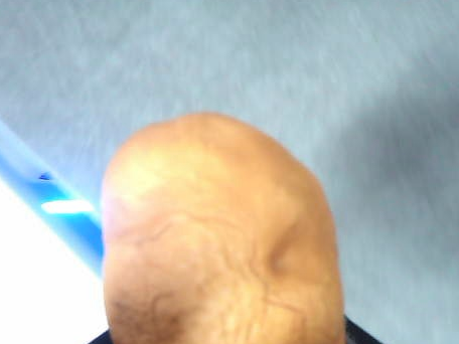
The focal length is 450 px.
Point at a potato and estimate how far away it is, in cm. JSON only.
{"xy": [223, 315], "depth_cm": 8.2}
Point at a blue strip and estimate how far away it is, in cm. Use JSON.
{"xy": [34, 165], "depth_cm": 26.2}
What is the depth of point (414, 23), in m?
0.221
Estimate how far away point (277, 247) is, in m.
0.086
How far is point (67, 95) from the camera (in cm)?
25.2
